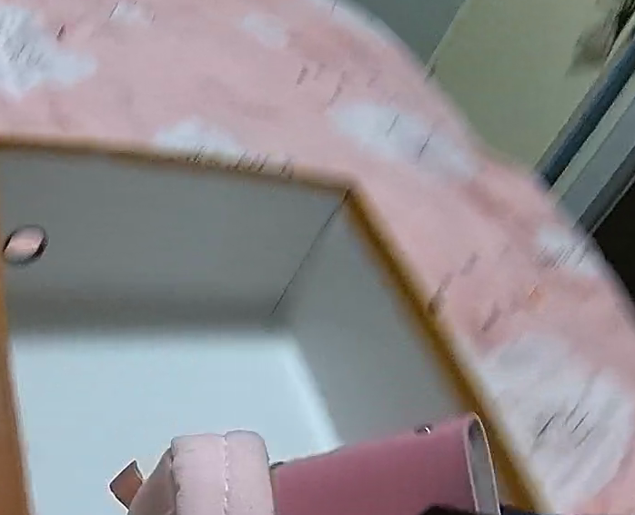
Operator: Farther one, the pink wallet at (376, 499) or the spot at (243, 23)?
Robot: The spot at (243, 23).
Operator: Looking at this photo, what's the depth of the open white box at (156, 316)? Use centimeters.
Robot: About 41.2 cm.
Operator: Tell me how far into the scene the spot at (226, 332) sits, measured from the camera. Use centimeters.
Robot: About 43.2 cm.
Operator: Of the spot at (500, 140) and the spot at (459, 194), which is a longer way from the camera?
Robot: The spot at (500, 140).
Operator: What is the depth value of the spot at (528, 68)? Use centimeters.
Robot: About 222.9 cm.
Operator: Camera distance of the spot at (438, 79)? Use centimeters.
Robot: About 261.2 cm.
Operator: what is distance of the spot at (1, 301) to the camera
Use centimeters.
Robot: About 22.2 cm.
Operator: What's the straight distance from the spot at (500, 140) over to the pink wallet at (376, 499)? Use centimeters.
Robot: About 225.8 cm.
